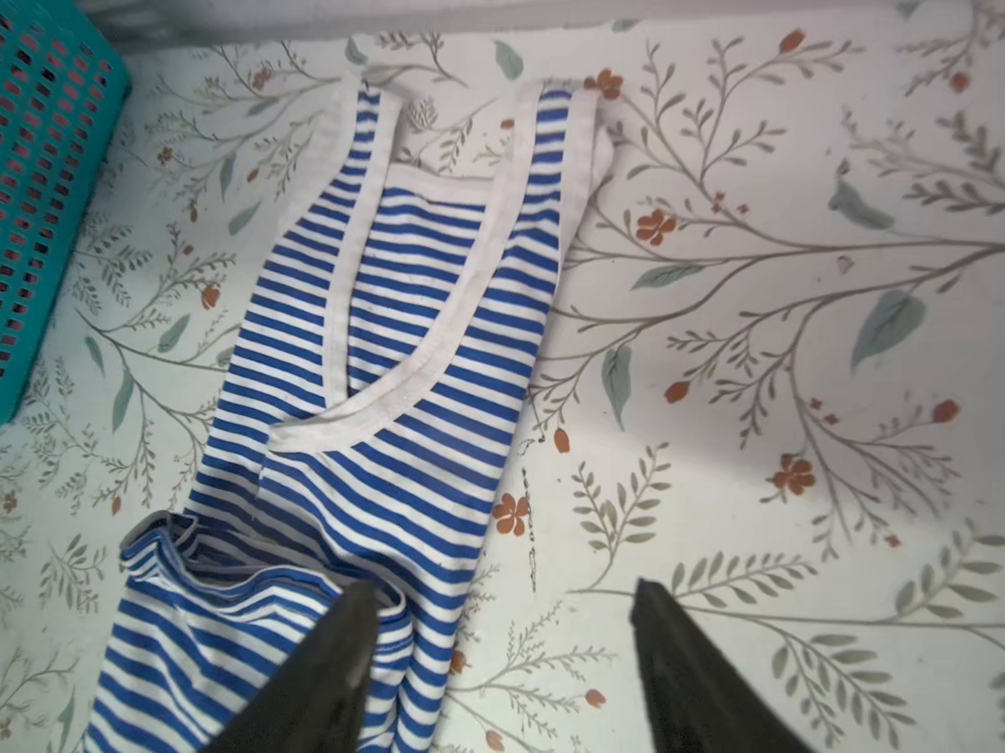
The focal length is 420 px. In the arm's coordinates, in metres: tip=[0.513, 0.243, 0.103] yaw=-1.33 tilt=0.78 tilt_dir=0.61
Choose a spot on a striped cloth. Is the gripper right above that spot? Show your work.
Striped cloth: at (374, 393)
Spot straight below the gripper: (571, 549)
Gap right in the image ≈ -0.097 m
Gap up in the image ≈ 0.066 m
Image right, in the arm's axes = (cos(yaw), sin(yaw)) = (cos(-1.33), sin(-1.33)) = (0.238, -0.971)
Image up, in the arm's axes = (-sin(yaw), cos(yaw)) = (0.971, 0.238)
Move = gap right · image right + gap up · image up = -0.097 · (0.238, -0.971) + 0.066 · (0.971, 0.238) = (0.041, 0.110) m
Target = tip + move = (0.513, 0.243) + (0.041, 0.110) = (0.554, 0.353) m
Distance to move = √(0.041² + 0.110²) = 0.117 m
Lined up (within 0.02 m)? 0.117 ≥ 0.02, so no
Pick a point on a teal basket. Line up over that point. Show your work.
Teal basket: at (17, 80)
Spot straight below the gripper: (571, 549)
Gap right in the image ≈ -0.332 m
Gap up in the image ≈ 0.261 m
Image right, in the arm's axes = (cos(yaw), sin(yaw)) = (cos(-1.33), sin(-1.33)) = (0.238, -0.971)
Image up, in the arm's axes = (-sin(yaw), cos(yaw)) = (0.971, 0.238)
Move = gap right · image right + gap up · image up = -0.332 · (0.238, -0.971) + 0.261 · (0.971, 0.238) = (0.174, 0.384) m
Target = tip + move = (0.513, 0.243) + (0.174, 0.384) = (0.687, 0.627) m
Distance to move = √(0.174² + 0.384²) = 0.422 m
Lined up before the move (within 0.02 m)? 0.422 ≥ 0.02, so no
